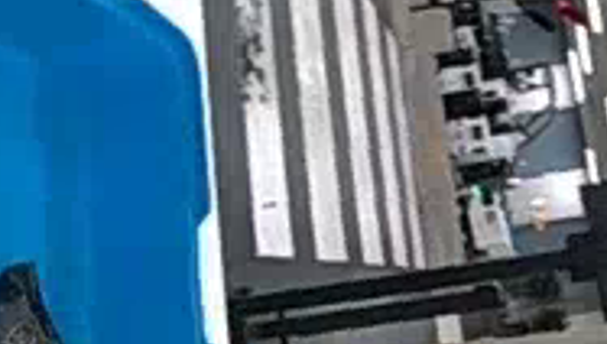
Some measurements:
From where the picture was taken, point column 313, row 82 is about 376 centimeters away.
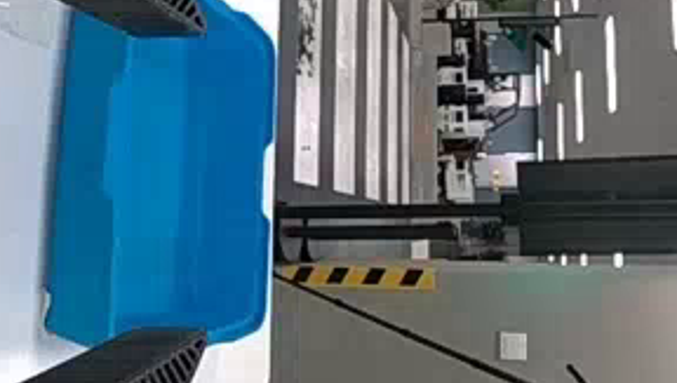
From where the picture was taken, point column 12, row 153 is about 36 centimeters away.
